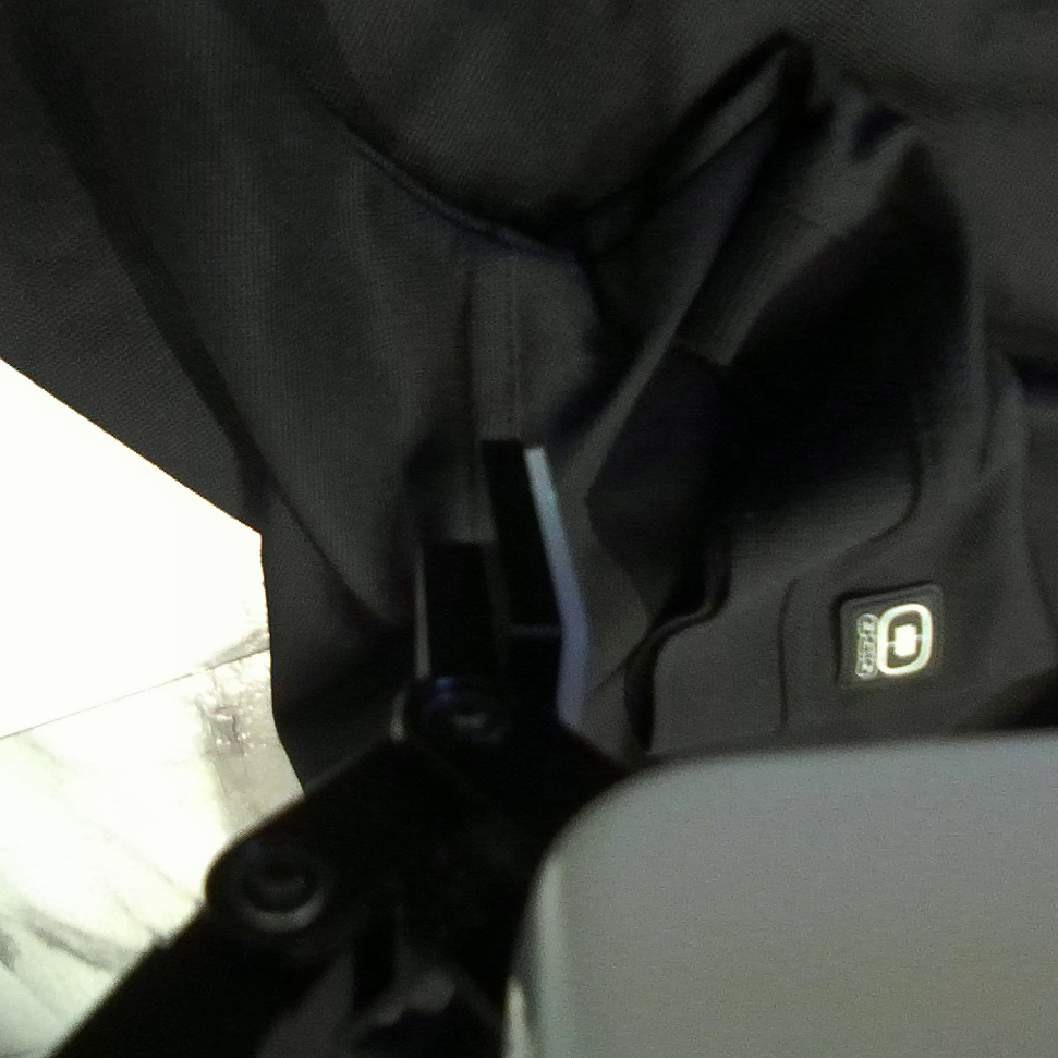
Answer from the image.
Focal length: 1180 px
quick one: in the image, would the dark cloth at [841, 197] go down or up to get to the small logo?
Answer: down
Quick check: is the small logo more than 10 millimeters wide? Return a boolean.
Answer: true
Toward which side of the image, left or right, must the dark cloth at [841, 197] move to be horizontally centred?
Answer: left
